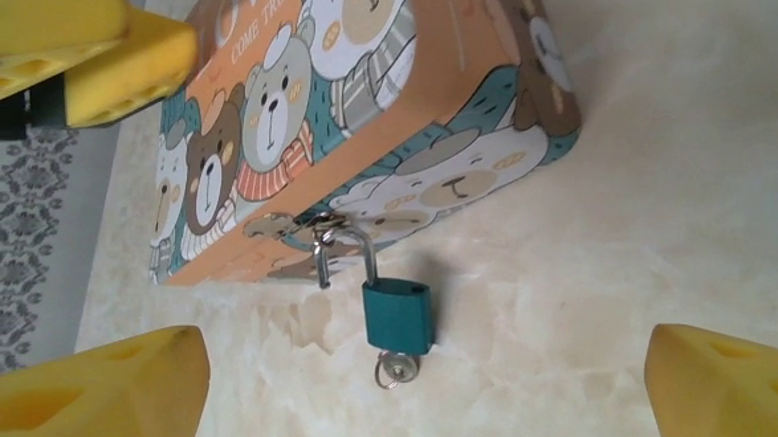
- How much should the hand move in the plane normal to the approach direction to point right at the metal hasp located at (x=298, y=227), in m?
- Left by 0.041 metres, then down by 0.023 metres.
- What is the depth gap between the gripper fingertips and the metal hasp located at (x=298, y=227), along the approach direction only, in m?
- 0.075 metres.
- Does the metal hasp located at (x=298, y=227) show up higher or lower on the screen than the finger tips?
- Higher.
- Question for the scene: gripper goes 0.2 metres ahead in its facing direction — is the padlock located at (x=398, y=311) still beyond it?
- No.
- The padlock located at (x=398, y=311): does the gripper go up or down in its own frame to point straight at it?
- Down.
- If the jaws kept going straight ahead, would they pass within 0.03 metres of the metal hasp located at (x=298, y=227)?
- No.
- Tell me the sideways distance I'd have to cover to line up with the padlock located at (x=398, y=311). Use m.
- Left by 0.009 metres.
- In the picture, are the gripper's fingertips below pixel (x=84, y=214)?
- Yes.
